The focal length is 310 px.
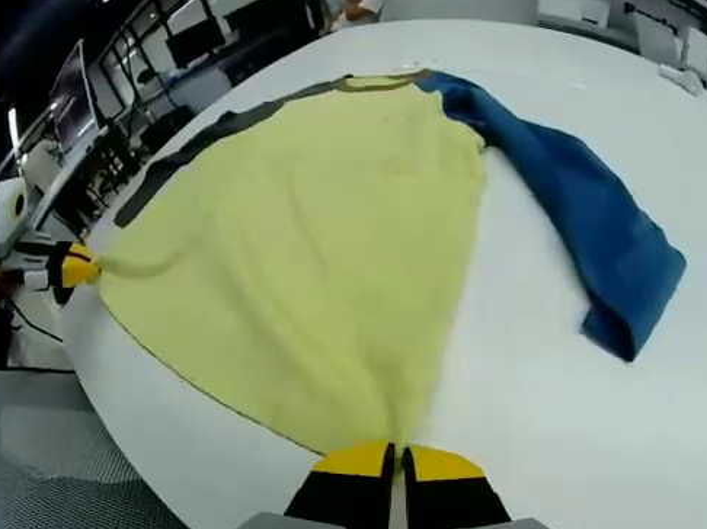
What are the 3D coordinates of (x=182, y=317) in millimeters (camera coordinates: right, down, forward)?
(-132, 36, 206)

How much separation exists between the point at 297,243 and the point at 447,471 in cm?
17.1

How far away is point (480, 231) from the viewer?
0.181m

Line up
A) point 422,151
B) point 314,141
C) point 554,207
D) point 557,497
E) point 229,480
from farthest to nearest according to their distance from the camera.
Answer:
point 314,141, point 422,151, point 554,207, point 229,480, point 557,497

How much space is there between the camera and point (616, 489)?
7.2cm

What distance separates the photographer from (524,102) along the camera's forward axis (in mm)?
278

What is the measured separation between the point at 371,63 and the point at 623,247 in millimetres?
497

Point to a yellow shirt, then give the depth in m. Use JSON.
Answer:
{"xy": [312, 237], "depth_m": 0.211}

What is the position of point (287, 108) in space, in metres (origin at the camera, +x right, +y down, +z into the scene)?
(-0.099, -0.224, 0.392)

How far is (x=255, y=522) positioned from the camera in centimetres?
5.1

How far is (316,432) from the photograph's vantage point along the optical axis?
13.3 centimetres

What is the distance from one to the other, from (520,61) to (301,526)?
590 mm

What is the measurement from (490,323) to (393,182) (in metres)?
0.128

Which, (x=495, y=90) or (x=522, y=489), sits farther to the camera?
(x=495, y=90)

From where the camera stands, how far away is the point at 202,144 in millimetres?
411

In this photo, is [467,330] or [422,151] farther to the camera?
[422,151]

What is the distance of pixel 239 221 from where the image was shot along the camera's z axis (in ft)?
0.817

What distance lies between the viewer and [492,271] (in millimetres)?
163

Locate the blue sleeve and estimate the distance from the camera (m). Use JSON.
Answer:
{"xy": [595, 223], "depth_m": 0.153}
